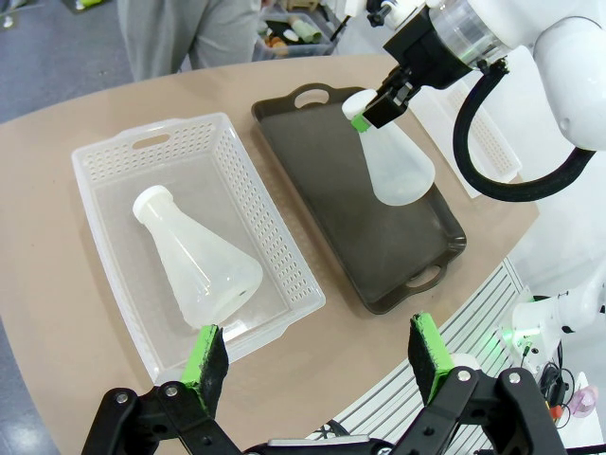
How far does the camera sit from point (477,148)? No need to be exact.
approximately 0.82 meters
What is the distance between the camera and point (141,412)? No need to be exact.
approximately 0.09 meters
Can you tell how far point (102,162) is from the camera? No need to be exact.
approximately 0.37 meters
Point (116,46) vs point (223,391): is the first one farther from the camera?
yes
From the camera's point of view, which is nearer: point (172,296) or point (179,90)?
point (172,296)
